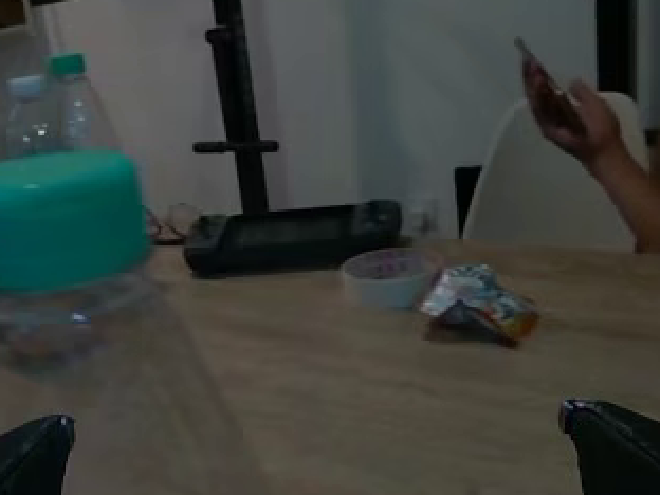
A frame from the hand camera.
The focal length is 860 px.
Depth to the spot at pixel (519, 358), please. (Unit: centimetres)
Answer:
48.1 centimetres
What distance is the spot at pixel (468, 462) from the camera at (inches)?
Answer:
15.1 inches
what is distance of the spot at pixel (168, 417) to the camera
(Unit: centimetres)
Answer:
13.5 centimetres
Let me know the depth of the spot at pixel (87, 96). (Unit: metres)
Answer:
0.626 metres
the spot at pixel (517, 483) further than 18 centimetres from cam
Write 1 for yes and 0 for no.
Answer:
1
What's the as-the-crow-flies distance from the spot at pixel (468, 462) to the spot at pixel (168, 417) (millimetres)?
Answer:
273 millimetres
